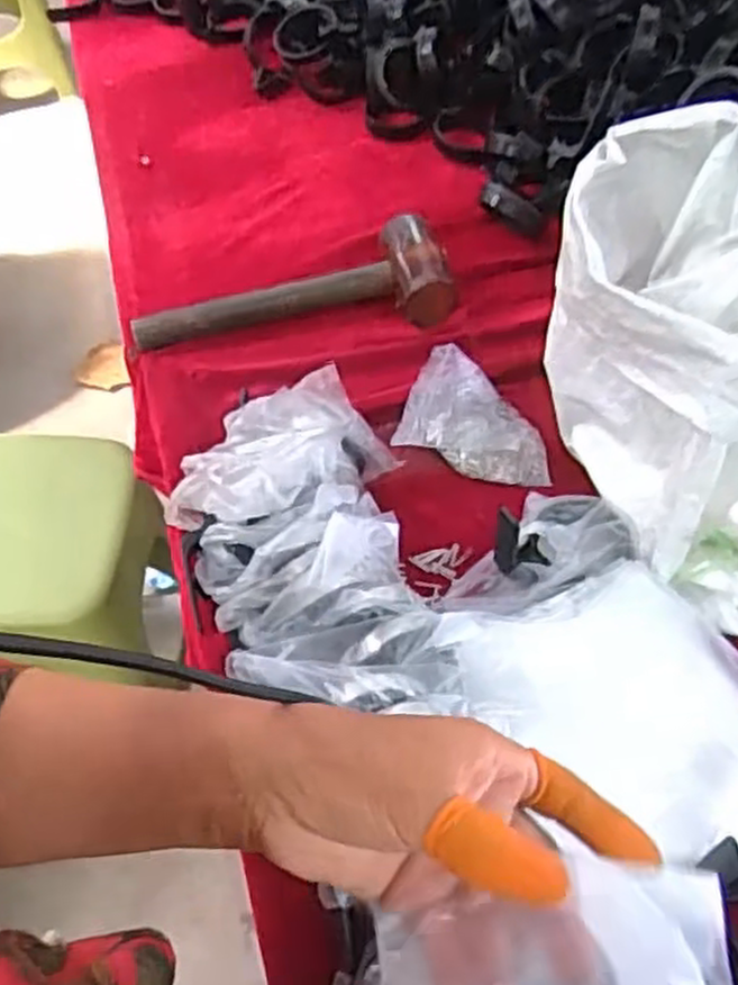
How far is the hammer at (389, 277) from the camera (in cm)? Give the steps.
Edges: (134, 350), (433, 234)
True size across the line of sight ≈ 29.7 cm
Size in the image = √((433 - 134)² + (350 - 234)²) = 321 px
Focal length ≈ 860 px
Distance from the camera = focal length × true size / size in the image = 860 × 29.7 / 321 = 79.6 cm
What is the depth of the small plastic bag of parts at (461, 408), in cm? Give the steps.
Edges: (400, 417), (552, 482)
True size across the line of sight ≈ 13.5 cm
Size in the image = √((552 - 400)² + (482 - 417)²) = 165 px
Distance from the camera = focal length × true size / size in the image = 860 × 13.5 / 165 = 70.4 cm
